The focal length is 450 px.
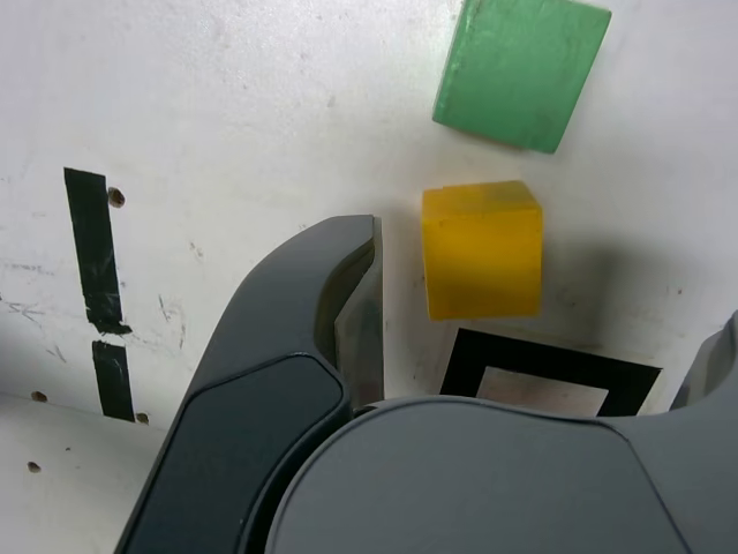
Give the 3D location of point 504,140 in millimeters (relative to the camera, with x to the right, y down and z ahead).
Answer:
(43, -42, 139)

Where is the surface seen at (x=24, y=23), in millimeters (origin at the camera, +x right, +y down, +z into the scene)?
(-134, -100, 176)

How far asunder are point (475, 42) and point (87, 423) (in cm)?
29.2

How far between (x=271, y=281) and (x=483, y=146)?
0.378 ft

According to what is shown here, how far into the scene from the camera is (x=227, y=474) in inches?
2.39

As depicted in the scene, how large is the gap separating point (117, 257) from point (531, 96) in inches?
7.68

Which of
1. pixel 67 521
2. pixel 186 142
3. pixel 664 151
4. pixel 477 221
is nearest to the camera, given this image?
pixel 477 221

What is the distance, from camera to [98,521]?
0.31m

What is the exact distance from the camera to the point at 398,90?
0.17 metres

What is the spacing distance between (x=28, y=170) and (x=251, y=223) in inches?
4.18

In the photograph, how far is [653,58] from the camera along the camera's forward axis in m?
0.15

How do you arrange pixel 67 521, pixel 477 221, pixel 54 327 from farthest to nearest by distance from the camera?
pixel 67 521, pixel 54 327, pixel 477 221

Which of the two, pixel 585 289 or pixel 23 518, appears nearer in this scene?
pixel 585 289

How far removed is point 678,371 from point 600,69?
14.0 centimetres

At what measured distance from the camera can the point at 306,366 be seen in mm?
74

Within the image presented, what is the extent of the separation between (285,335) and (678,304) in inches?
7.31

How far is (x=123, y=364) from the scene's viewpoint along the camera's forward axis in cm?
24.7

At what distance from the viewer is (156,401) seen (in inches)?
10.08

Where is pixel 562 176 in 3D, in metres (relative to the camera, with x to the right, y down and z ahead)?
(0.077, -0.039, 0.175)

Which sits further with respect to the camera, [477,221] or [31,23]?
[31,23]

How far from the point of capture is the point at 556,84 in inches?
5.12

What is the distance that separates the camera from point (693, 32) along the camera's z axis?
14.9 centimetres

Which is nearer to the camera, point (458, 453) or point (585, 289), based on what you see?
point (458, 453)
